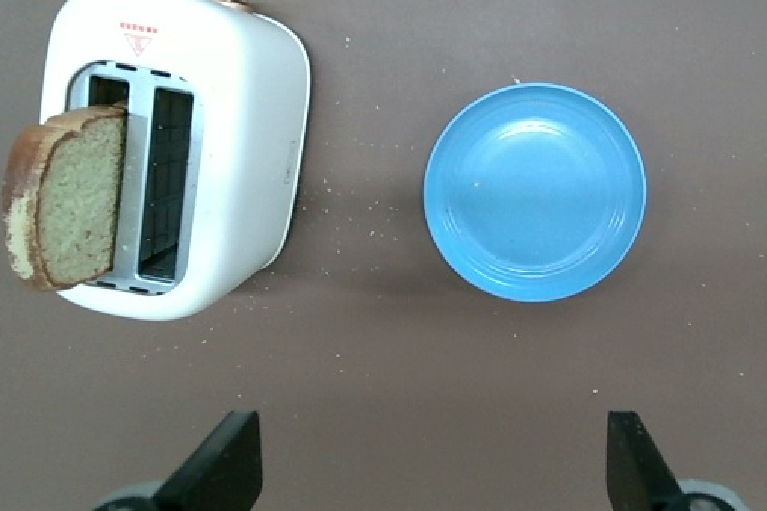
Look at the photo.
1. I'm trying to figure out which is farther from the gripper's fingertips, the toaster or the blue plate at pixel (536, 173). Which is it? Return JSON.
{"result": "blue plate"}
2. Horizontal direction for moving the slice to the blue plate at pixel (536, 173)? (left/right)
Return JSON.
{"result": "right"}
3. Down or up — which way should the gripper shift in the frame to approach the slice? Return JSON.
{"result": "up"}
